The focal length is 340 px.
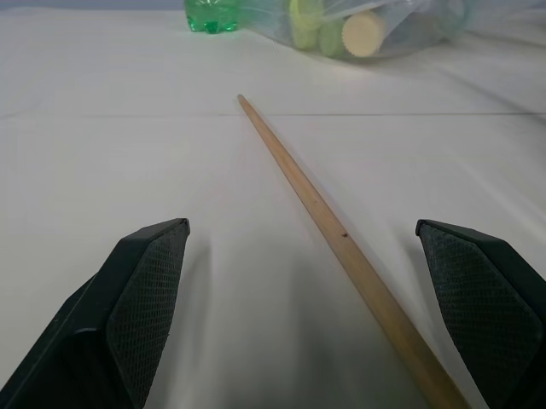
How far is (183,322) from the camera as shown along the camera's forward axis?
102 millimetres

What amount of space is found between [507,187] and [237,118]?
0.152 metres

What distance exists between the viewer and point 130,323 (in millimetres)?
63

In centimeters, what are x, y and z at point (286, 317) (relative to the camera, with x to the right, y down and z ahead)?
(0.4, 3.4, 10.3)

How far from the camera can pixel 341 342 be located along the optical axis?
0.097 meters

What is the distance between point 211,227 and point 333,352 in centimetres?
6.6

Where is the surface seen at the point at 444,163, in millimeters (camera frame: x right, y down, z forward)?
(90, -22, 176)

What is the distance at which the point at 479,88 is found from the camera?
0.263m

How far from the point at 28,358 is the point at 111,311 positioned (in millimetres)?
14

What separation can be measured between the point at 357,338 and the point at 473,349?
0.032m

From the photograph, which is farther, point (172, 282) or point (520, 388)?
point (172, 282)

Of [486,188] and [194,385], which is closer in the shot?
[194,385]

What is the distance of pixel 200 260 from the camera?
121 mm

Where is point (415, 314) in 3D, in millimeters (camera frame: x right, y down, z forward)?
(44, 34, 102)

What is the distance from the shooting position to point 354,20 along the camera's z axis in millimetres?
272

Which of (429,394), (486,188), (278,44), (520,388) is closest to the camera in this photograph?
(520,388)

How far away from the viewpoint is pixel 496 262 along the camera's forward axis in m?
0.070

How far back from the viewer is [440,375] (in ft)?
0.284

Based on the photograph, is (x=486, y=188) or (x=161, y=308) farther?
(x=486, y=188)

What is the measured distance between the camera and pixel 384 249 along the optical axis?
0.124 meters

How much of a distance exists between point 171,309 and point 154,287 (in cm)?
1.5

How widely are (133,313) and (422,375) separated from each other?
0.242 ft

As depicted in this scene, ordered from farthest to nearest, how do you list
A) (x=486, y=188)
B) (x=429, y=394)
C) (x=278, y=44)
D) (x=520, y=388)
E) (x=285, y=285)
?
(x=278, y=44) > (x=486, y=188) > (x=285, y=285) > (x=429, y=394) > (x=520, y=388)
